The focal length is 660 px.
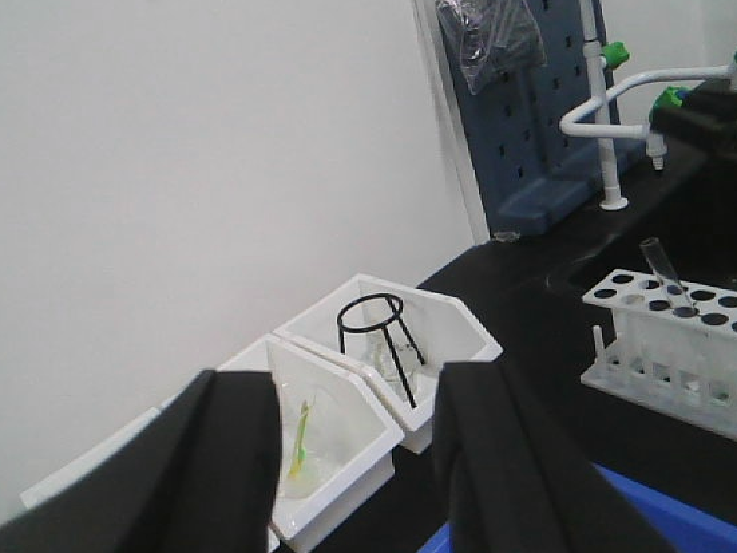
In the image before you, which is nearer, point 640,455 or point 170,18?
point 640,455

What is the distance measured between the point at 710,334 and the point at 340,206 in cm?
50.6

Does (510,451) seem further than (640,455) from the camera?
No

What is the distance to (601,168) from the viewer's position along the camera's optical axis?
3.642 ft

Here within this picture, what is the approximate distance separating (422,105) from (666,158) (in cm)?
51.5

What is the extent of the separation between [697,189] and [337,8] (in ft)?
2.322

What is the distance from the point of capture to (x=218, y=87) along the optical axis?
2.651 feet

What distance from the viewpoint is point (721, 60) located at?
1578mm

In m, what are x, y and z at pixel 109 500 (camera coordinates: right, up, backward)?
(-0.030, -0.026, -0.079)

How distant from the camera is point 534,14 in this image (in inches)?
43.78

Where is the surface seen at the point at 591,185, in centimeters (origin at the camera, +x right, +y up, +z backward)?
(38.6, 15.7, -114.8)

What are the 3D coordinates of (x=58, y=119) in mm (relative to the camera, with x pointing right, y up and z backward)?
(-331, 168, -701)

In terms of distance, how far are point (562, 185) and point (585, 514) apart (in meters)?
1.133

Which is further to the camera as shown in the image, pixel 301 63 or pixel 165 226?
pixel 301 63

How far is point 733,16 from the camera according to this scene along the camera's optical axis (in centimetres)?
151.1

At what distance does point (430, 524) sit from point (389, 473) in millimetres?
83

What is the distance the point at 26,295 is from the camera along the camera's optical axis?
2.341 ft

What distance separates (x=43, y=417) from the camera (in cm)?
74.9

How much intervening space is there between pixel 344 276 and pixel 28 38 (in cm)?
51.0

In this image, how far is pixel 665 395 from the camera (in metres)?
0.707

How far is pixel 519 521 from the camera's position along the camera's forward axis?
0.080 meters

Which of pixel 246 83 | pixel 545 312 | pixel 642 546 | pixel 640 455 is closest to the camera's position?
pixel 642 546

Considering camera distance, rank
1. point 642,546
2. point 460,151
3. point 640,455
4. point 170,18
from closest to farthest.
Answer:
point 642,546 < point 640,455 < point 170,18 < point 460,151
